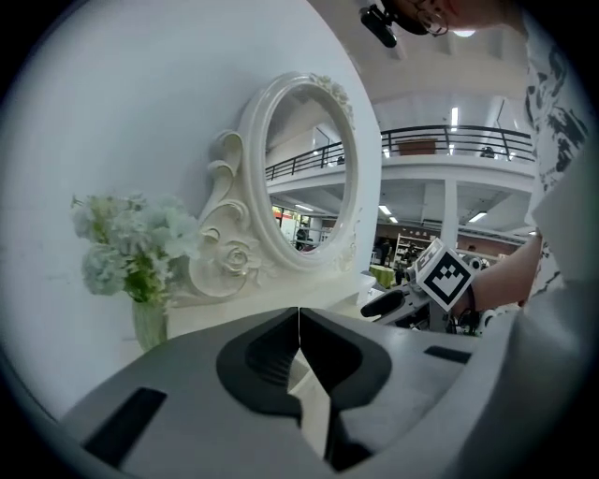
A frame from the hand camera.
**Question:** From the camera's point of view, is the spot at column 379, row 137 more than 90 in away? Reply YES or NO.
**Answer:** NO

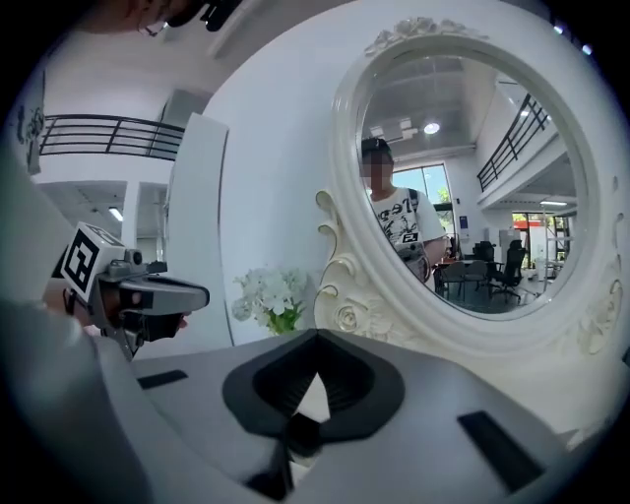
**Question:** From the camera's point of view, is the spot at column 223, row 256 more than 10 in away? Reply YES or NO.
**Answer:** YES

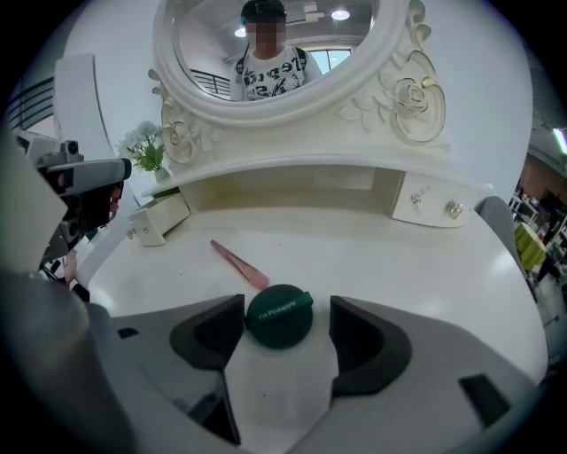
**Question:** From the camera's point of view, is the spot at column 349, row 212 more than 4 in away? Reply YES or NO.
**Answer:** YES

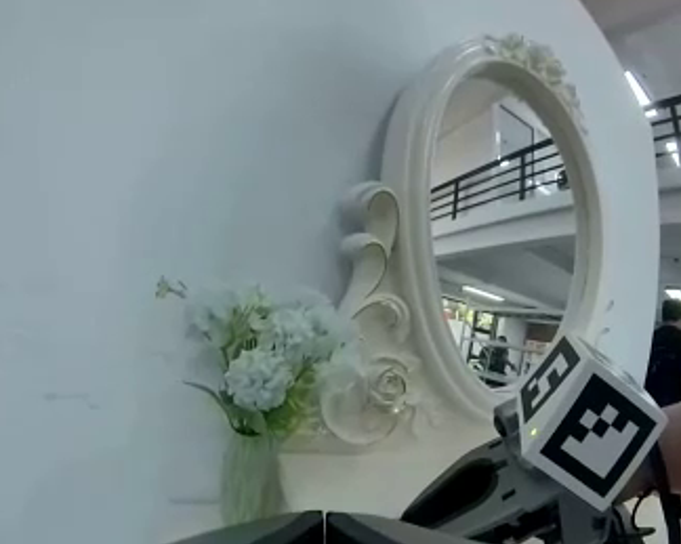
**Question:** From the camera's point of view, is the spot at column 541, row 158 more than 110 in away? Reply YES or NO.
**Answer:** YES

